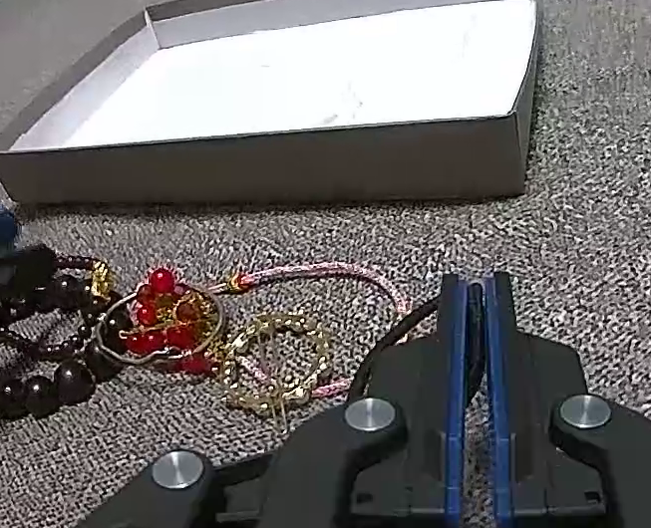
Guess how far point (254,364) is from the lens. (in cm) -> 20.1
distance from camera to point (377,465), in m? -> 0.080
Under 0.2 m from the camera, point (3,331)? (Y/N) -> N
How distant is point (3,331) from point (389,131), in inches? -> 7.4
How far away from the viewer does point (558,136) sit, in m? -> 0.234
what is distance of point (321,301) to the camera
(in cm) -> 21.2
